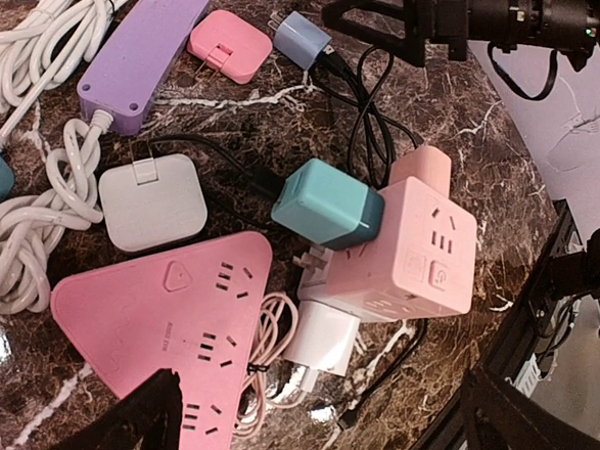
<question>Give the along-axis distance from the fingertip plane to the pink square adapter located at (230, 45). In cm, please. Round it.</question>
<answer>approximately 23 centimeters</answer>
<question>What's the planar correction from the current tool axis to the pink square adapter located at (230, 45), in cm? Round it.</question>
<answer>8 centimeters left, 10 centimeters up</answer>
